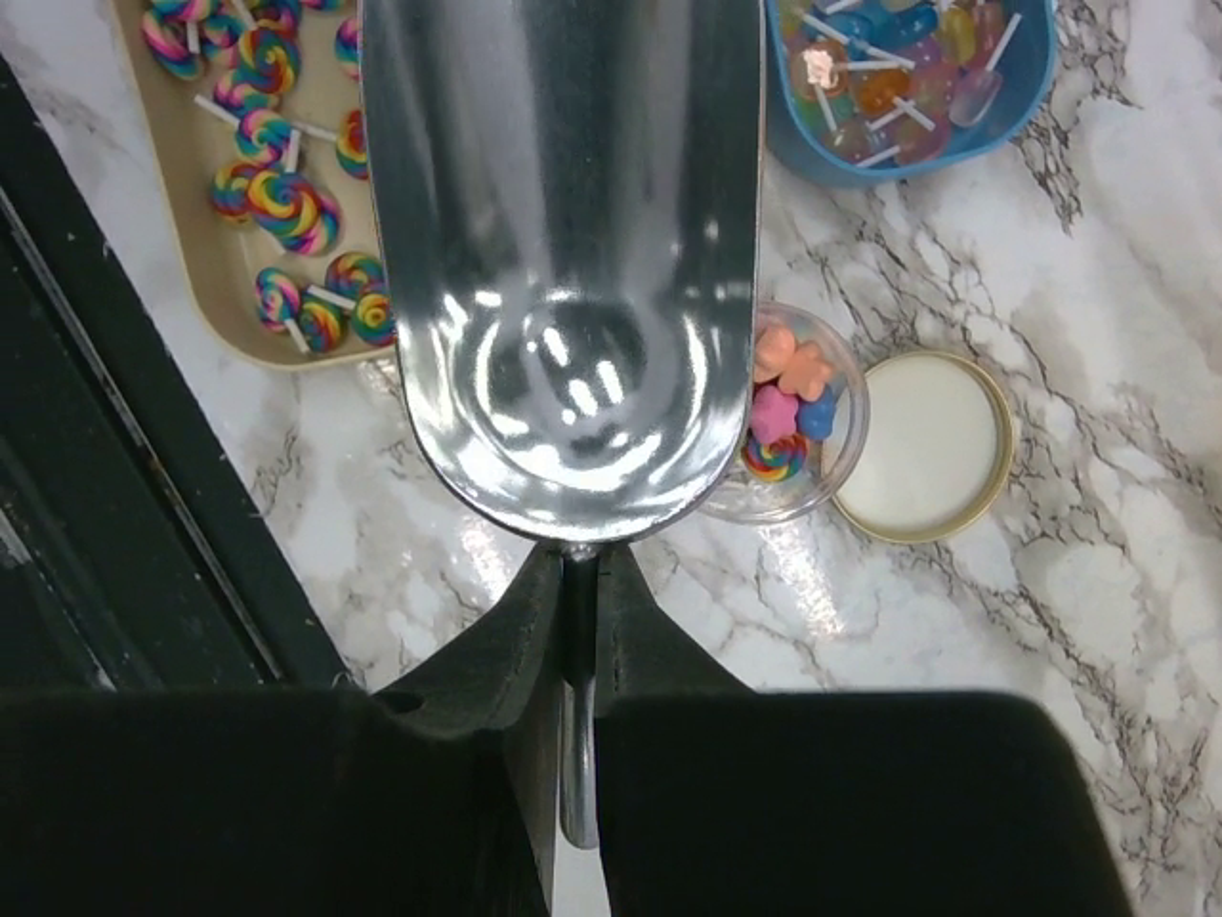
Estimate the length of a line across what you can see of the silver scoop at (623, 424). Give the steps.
Real size ~ 5.6 cm
Edges: (413, 424), (743, 424)
Size in the image = 743 - 413 = 330 px
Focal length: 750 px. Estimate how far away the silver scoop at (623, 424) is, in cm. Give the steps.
Distance = focal length * real size / size in the image = 750 * 5.6 / 330 = 12.7 cm
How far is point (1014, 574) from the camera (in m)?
0.351
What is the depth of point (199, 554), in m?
0.342
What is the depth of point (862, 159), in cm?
30.1
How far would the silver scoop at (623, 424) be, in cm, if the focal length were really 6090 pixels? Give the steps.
Distance = focal length * real size / size in the image = 6090 * 5.6 / 330 = 103.3 cm
